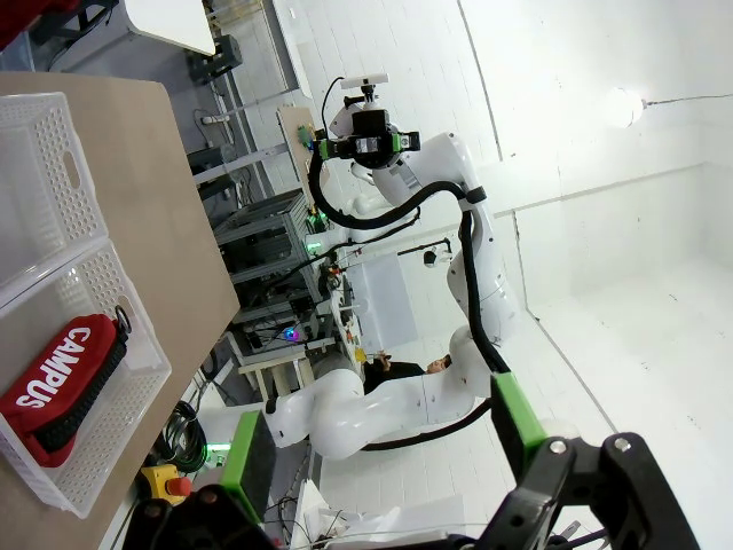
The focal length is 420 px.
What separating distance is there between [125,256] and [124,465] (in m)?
0.335

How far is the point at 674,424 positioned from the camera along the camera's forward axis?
235.6 centimetres

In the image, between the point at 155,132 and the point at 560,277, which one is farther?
the point at 560,277

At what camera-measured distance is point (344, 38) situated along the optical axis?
3.322m

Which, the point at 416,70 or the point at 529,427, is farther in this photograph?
the point at 416,70

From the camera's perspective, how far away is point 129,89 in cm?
68.1

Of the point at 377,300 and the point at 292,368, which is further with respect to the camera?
the point at 377,300

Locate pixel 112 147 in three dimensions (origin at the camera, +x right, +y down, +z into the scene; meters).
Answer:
(-0.447, -0.236, 0.613)

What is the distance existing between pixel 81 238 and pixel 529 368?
3737 mm

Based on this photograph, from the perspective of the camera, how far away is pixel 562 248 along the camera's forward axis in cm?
406.9

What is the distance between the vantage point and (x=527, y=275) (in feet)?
13.839

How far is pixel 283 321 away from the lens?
9.368 ft

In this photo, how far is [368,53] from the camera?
132.89 inches

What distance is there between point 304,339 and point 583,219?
3.083 metres

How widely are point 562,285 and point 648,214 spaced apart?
1308 mm

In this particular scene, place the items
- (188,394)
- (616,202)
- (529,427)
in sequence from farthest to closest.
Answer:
(616,202)
(188,394)
(529,427)

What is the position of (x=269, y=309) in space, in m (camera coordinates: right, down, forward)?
(-0.662, 0.195, 2.797)

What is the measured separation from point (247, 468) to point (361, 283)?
325.4cm

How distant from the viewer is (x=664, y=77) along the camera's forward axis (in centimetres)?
316.3

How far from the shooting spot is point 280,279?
2.782 meters

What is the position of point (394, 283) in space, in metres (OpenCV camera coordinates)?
(0.229, 0.018, 3.409)

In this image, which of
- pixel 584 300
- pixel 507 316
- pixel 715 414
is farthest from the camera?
pixel 584 300

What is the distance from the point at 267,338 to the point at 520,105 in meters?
3.030
